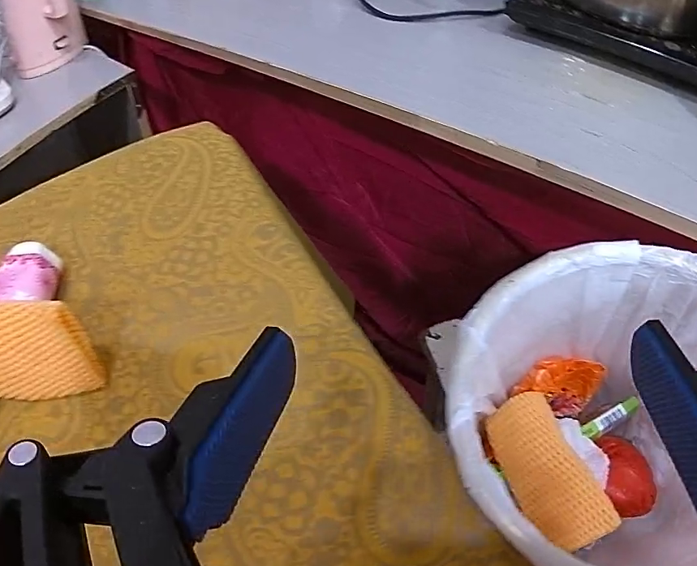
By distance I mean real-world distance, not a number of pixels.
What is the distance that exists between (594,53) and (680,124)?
6.01 inches

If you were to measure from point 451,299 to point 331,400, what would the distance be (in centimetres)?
50.5

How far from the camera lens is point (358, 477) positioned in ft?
0.864

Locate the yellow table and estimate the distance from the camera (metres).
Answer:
(199, 233), 0.388 metres

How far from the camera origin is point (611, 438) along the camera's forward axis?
384 mm

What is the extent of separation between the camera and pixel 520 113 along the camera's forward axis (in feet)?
1.348

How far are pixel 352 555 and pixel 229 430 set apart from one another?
186 mm

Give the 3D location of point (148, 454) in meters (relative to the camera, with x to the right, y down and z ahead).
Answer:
(-0.036, 0.031, 0.080)

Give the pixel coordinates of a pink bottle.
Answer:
(22, 271)

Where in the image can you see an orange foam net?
(552, 472)

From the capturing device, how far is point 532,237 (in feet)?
1.824

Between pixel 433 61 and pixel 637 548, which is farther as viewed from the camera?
pixel 433 61

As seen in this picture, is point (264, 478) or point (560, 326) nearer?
point (264, 478)

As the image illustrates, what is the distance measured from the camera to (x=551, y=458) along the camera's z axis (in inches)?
13.44

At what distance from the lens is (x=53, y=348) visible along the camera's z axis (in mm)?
279

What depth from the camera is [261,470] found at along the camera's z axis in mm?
270

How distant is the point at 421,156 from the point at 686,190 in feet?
1.047

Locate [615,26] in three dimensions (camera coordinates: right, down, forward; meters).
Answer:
(0.290, -0.281, 0.441)

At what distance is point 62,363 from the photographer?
285 mm

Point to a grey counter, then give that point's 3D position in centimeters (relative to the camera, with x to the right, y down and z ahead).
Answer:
[539,103], at (17.7, -16.7, 42.0)

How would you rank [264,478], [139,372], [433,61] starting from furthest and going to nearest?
[433,61], [139,372], [264,478]
